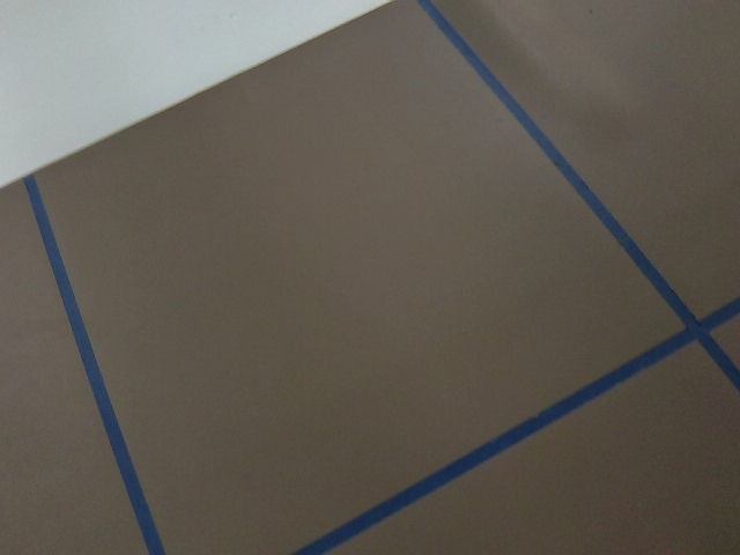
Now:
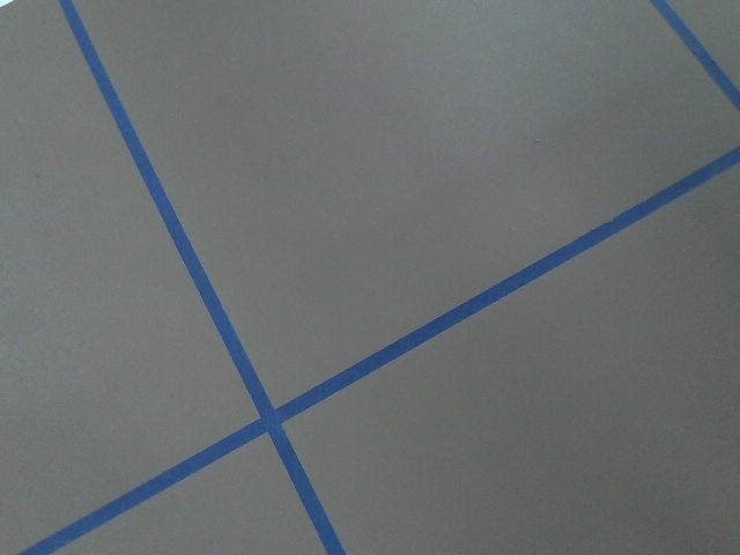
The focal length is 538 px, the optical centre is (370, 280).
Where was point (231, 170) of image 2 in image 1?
[123, 186]
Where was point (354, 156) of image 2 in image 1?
[255, 187]
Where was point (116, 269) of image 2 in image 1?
out of view
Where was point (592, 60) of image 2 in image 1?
[503, 120]
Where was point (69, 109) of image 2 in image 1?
out of view
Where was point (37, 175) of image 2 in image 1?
out of view
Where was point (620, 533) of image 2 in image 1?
out of view
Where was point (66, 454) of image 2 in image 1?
out of view
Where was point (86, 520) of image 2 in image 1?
out of view
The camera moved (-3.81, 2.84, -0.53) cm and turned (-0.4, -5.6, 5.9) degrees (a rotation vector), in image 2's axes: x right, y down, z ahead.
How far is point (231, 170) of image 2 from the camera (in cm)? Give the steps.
Same point in image 1: (123, 186)
Lens distortion: small
Corrected for the turn = (123, 186) rotated by (0.4, 5.6, -5.9) degrees = (176, 208)
Disparity in x = 176 - 231 = -55 px
Pixels from centre = 176 - 370 = -194 px
Depth = (focal length * move right - pixels from centre * move ahead) / disparity = (538 * (-3.81) - (-194) * (-0.53)) / (-55) = (-2049.78 - 102.82) / (-55) = -2152.6 / (-55) = 39.1 cm
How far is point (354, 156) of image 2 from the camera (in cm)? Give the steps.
Same point in image 1: (255, 187)
Lens distortion: small
Corrected for the turn = (255, 187) rotated by (0.4, 5.6, -5.9) degrees = (300, 194)
Disparity in x = 300 - 354 = -54 px
Pixels from centre = 300 - 370 = -70 px
Depth = (focal length * move right - pixels from centre * move ahead) / disparity = (538 * (-3.81) - (-70) * (-0.53)) / (-54) = (-2049.78 - 37.1) / (-54) = -2086.88 / (-54) = 38.6 cm
